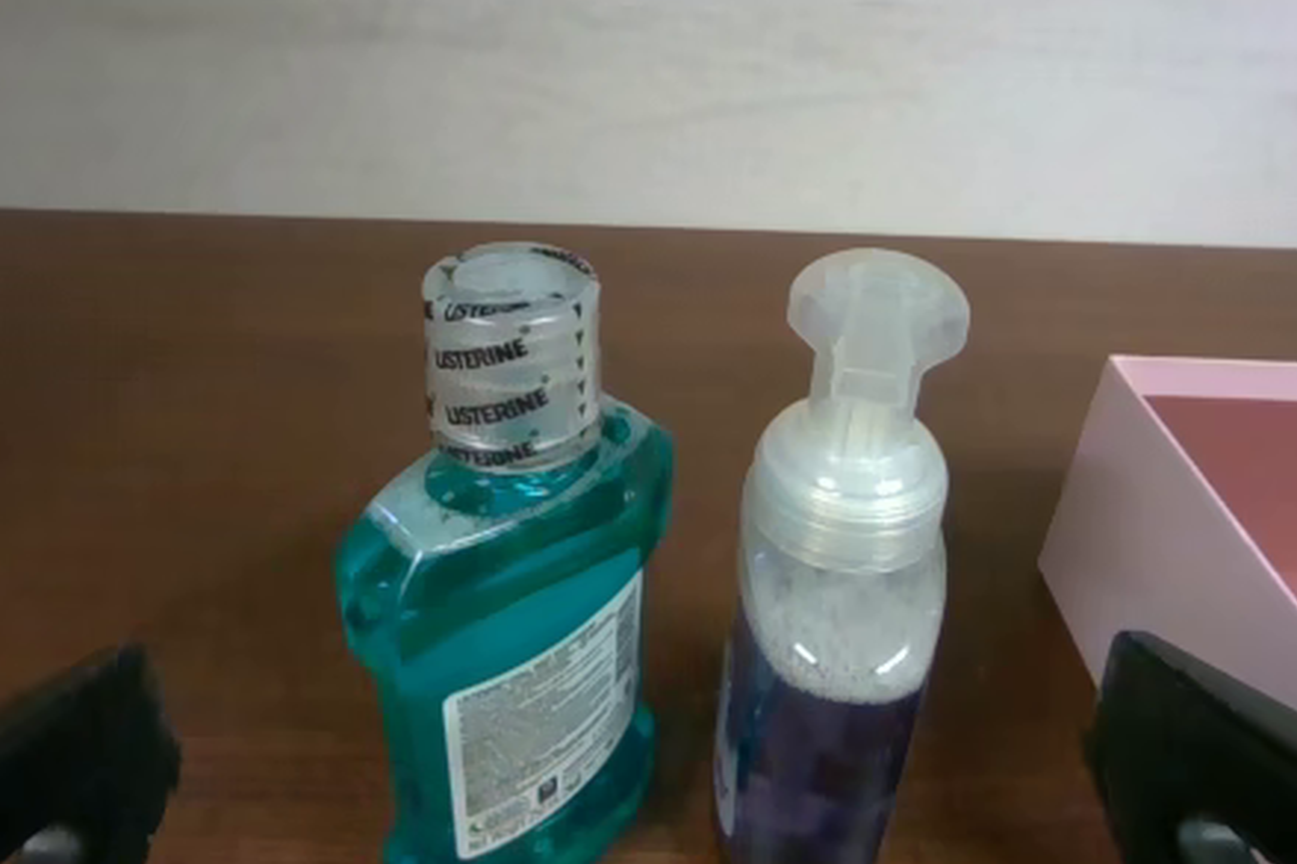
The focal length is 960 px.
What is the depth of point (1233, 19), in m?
0.557
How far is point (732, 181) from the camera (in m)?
0.610
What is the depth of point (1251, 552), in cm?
23.3
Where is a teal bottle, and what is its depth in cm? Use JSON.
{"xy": [502, 541], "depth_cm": 17.4}
